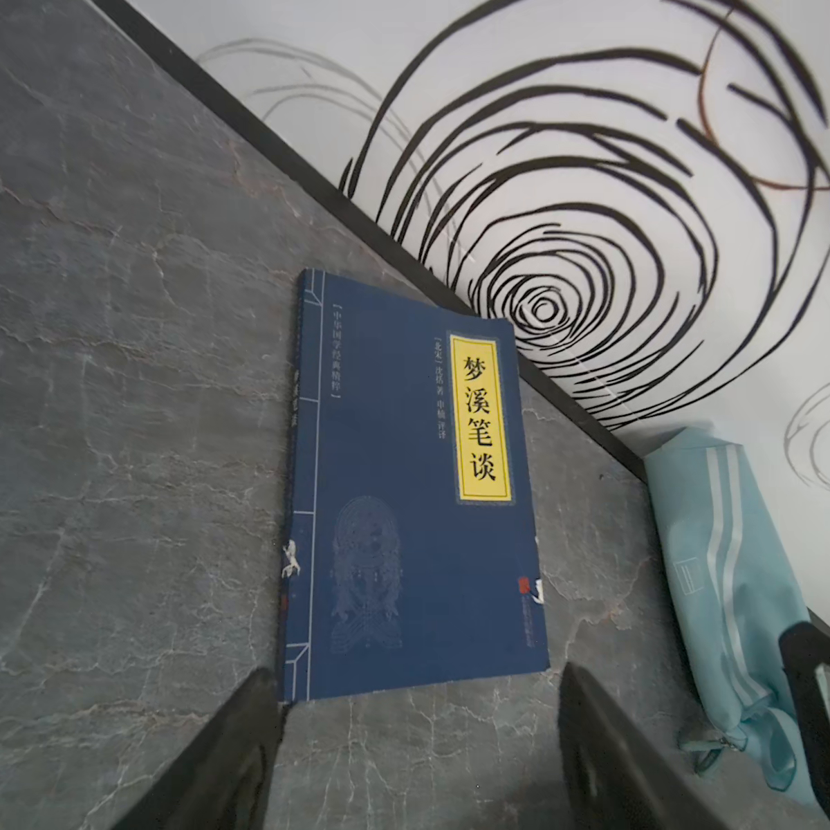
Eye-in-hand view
<question>Would the light blue pouch need to move right or left in this photo to end up aligned with the gripper?
A) left
B) right</question>
<answer>A) left</answer>
<question>With the blue book as reference, choose right or left: where is the light blue pouch in the image?
A) right
B) left</question>
<answer>A) right</answer>
<question>do the fingertips overshoot the blue book when the gripper goes 20 centimetres forward?
A) No
B) Yes</question>
<answer>B) Yes</answer>
<question>To get to the light blue pouch, which way along the depth axis does the blue book move, closer to the camera or farther from it?
A) farther
B) closer</question>
<answer>A) farther</answer>
